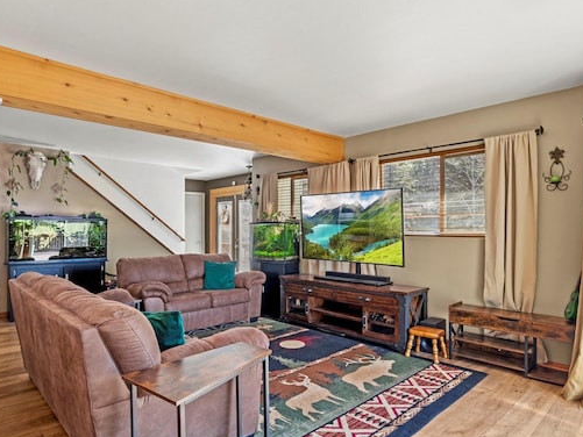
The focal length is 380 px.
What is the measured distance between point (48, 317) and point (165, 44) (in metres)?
1.84

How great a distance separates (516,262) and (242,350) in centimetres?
294

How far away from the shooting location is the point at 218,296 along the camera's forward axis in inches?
195

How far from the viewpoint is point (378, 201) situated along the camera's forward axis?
4363 millimetres

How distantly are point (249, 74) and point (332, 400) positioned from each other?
8.50ft

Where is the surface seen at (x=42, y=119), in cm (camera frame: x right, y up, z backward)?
(-282, 112, -429)

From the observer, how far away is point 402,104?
3.89 metres

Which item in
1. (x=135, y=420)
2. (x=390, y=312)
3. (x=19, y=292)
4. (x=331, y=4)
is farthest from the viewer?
(x=390, y=312)

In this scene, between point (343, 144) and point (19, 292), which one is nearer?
point (19, 292)

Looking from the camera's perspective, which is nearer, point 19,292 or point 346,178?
point 19,292

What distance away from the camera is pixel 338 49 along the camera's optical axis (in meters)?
2.68

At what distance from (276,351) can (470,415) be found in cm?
188

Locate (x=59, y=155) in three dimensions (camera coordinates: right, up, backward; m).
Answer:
(-3.66, 1.00, -5.99)

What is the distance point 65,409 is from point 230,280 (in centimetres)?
319

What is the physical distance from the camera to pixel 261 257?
575 cm

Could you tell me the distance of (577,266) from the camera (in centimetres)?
344

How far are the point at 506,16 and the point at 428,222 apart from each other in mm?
2473

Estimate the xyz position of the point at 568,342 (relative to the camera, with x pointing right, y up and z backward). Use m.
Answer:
(2.25, -1.01, -3.17)

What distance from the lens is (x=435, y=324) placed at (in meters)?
3.95

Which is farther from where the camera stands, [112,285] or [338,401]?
[112,285]

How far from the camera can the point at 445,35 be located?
2.51 m

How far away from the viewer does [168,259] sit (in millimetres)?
5296

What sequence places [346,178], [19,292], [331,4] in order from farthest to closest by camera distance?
[346,178]
[19,292]
[331,4]
